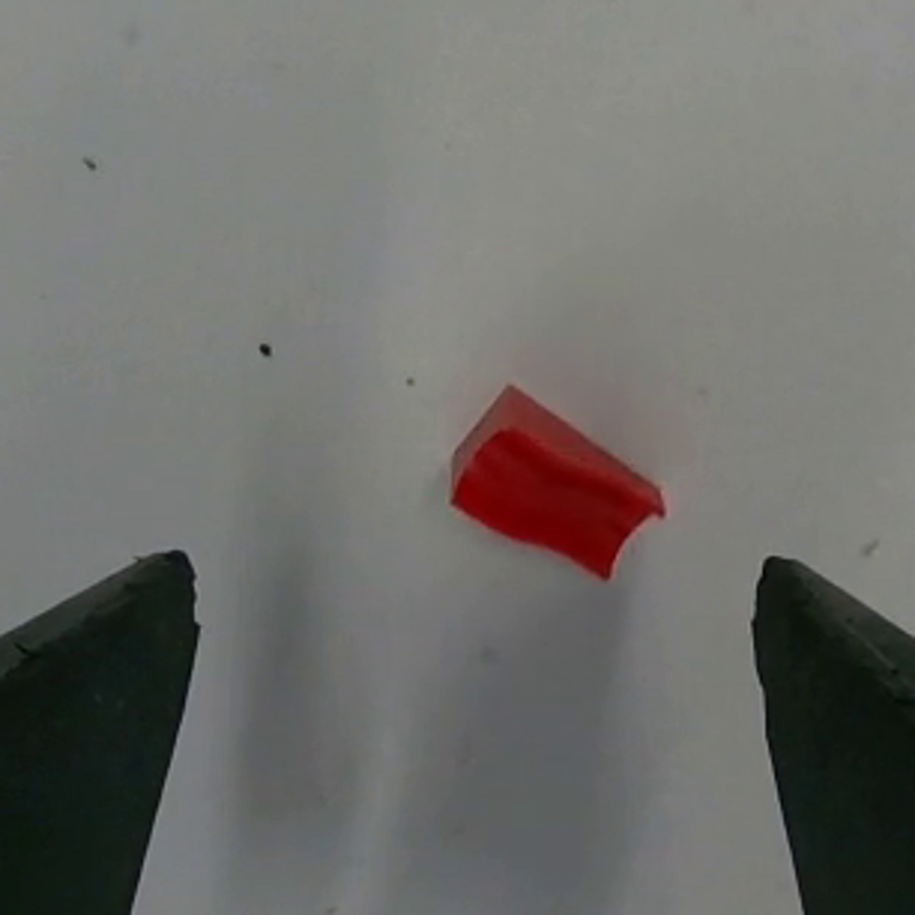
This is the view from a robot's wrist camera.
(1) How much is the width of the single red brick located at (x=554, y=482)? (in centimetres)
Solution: Roughly 1.9 centimetres.
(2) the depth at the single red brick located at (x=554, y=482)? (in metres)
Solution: Roughly 0.180 metres.
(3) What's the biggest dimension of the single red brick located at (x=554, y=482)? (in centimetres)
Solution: Roughly 3.1 centimetres.
